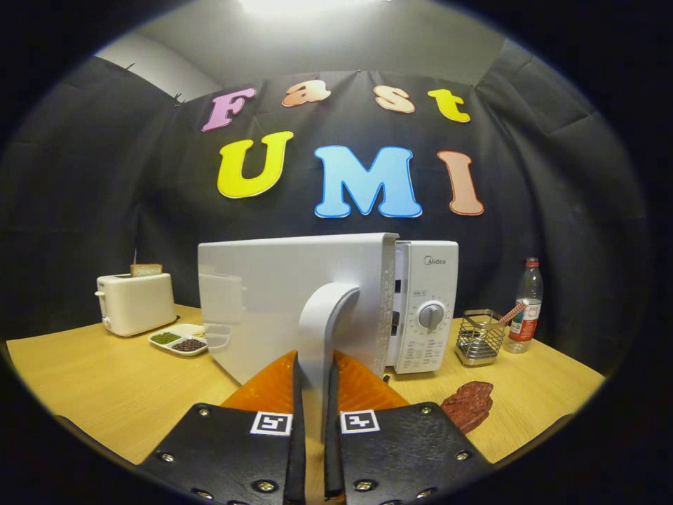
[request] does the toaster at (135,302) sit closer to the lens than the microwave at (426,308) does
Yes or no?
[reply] No.
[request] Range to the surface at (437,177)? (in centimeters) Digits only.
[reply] 73.4
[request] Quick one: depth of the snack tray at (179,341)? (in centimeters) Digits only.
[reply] 36.8
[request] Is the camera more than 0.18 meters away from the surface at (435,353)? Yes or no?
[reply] Yes.
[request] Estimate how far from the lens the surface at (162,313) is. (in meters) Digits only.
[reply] 0.464
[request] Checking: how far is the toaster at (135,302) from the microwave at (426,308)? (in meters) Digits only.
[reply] 0.606
